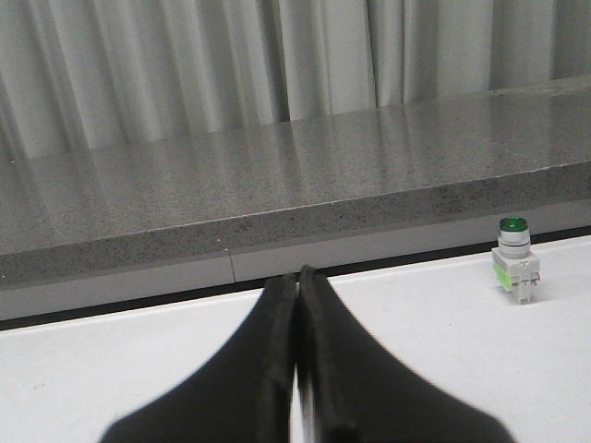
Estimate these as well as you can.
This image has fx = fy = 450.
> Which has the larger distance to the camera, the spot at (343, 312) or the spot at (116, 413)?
The farther one is the spot at (116, 413).
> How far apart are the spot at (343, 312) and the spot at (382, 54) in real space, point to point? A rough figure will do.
Just about 1.06 m.
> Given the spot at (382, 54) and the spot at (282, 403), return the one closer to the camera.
The spot at (282, 403).
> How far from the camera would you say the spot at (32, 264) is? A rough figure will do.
Maybe 0.51 m.
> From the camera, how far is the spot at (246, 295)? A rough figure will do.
Its depth is about 0.53 m.
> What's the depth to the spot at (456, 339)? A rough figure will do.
The camera is 0.41 m from the spot at (456, 339).
